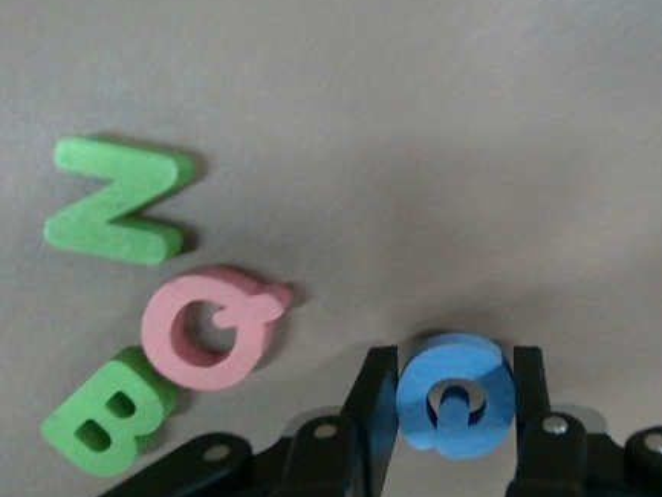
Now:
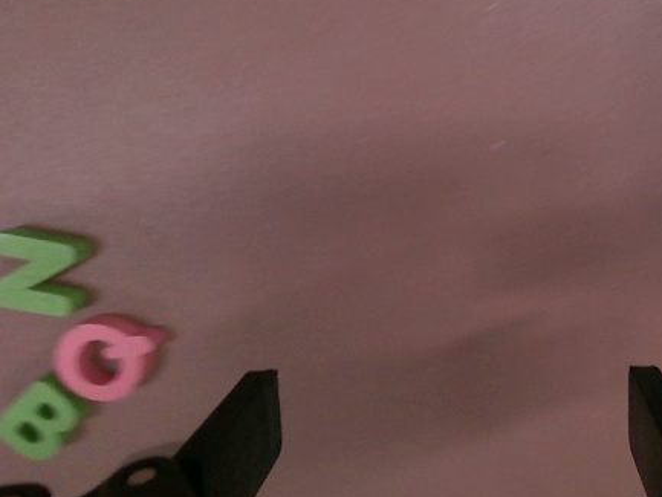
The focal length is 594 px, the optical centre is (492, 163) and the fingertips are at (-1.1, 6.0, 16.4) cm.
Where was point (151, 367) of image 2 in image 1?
[273, 341]
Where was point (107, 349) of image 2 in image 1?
[216, 314]
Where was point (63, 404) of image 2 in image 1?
[146, 394]
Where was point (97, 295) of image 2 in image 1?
[198, 238]
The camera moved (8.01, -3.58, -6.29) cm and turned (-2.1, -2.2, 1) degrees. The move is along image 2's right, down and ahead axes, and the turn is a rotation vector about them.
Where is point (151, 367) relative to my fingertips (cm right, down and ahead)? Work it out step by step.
Match in image 1: (273, 341)
Lens distortion: small
With the camera's turn undone = (273, 341) rotated by (2.1, 2.2, -1) degrees = (304, 319)
Disparity in x = 304 − 151 = 153 px
Pixels from centre = 304 − 492 = -188 px
Depth = (focal length × move right − pixels from centre × move ahead) ÷ disparity = (594 × 8.01 − (-188) × (-6.29)) ÷ 153 = (4757.94 − 1182.52) ÷ 153 = 3575.42 ÷ 153 = 23.4 cm
Right of the camera ≈ -13.6 cm
Down from the camera ≈ 8.2 cm
Offset = (right, down, depth) − fingertips = (-13.6, 8.2, 23.4) − (-1.1, 6.0, 16.4) = (-12.5, 2.2, 7.0) cm
Would closing now pinch that exact spot? no
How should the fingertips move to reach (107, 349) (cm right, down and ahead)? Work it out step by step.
Match in image 1: (216, 314)
Lens distortion: small
With the camera's turn undone = (216, 314) rotated by (2.1, 2.2, -1) degrees = (248, 293)
Disparity in x = 248 − 107 = 141 px
Pixels from centre = 248 − 492 = -244 px
Depth = (focal length × move right − pixels from centre × move ahead) ÷ disparity = (594 × 8.01 − (-244) × (-6.29)) ÷ 141 = (4757.94 − 1534.76) ÷ 141 = 3223.18 ÷ 141 = 22.9 cm
Right of the camera ≈ -15.0 cm
Down from the camera ≈ 7.3 cm
Offset = (right, down, depth) − fingertips = (-15.0, 7.3, 22.9) − (-1.1, 6.0, 16.4) = (-13.9, 1.3, 6.5) cm
Would closing now pinch that exact spot? no
